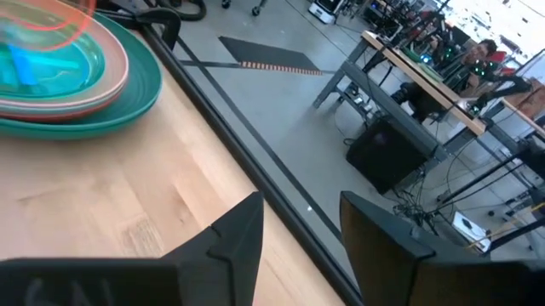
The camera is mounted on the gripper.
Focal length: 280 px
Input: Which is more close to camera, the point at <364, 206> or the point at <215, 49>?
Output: The point at <364, 206>
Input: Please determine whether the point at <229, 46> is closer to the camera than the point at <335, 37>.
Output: Yep
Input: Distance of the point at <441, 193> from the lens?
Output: 2.76 m
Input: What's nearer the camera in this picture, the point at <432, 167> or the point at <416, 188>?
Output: The point at <432, 167>
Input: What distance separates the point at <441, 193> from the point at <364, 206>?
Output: 3.17 m
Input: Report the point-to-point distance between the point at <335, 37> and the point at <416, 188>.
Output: 3.73 m
